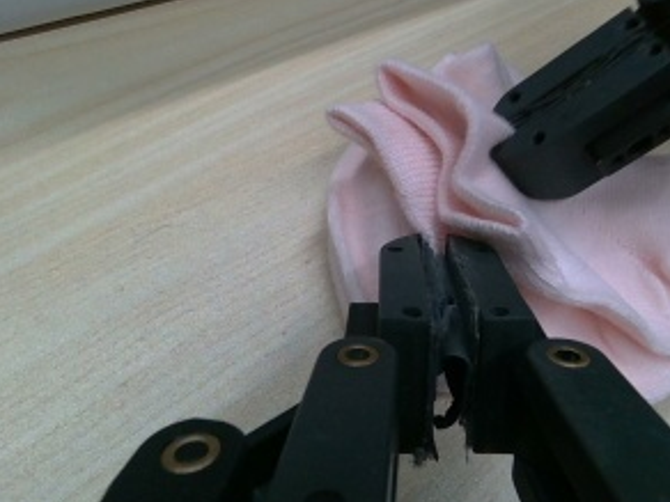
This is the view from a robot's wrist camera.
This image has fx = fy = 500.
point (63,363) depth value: 10 cm
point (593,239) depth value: 10 cm
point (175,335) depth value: 11 cm
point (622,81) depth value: 9 cm
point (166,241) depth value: 12 cm
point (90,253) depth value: 12 cm
